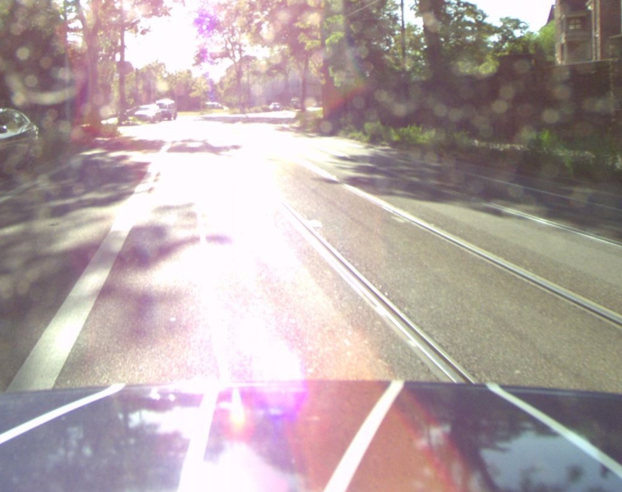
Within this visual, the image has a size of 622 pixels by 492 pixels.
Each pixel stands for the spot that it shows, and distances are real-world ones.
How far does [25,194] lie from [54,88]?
77.4 ft

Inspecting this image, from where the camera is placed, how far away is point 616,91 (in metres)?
14.1

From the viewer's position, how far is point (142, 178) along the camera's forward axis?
38.8ft

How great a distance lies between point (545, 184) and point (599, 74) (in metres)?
5.50

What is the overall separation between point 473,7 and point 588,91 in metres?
32.7

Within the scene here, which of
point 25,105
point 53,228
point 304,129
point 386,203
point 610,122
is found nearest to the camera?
point 53,228

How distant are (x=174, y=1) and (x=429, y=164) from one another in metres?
29.6

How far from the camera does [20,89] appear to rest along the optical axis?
24.0m

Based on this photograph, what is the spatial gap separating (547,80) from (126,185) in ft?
41.0

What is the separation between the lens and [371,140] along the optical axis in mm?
20809

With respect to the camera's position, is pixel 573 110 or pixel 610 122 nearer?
pixel 610 122

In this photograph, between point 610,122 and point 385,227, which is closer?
point 385,227

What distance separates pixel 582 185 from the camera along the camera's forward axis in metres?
10.5

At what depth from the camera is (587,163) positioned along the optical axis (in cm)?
1047

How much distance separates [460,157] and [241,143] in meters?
9.31

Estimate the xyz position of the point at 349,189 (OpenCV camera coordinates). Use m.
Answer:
(0.65, -1.10, 10.67)

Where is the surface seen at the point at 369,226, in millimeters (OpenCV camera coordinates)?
(702, -301, 7674)

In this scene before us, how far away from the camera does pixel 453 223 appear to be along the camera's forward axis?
315 inches

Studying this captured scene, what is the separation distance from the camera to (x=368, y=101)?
104 ft

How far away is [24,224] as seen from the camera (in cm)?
756

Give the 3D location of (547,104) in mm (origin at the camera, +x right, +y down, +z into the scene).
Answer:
(6726, -4192, 16793)

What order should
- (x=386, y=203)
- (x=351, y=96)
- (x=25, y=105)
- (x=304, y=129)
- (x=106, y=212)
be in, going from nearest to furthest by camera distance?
(x=106, y=212) → (x=386, y=203) → (x=25, y=105) → (x=304, y=129) → (x=351, y=96)

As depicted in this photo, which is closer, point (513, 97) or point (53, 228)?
point (53, 228)
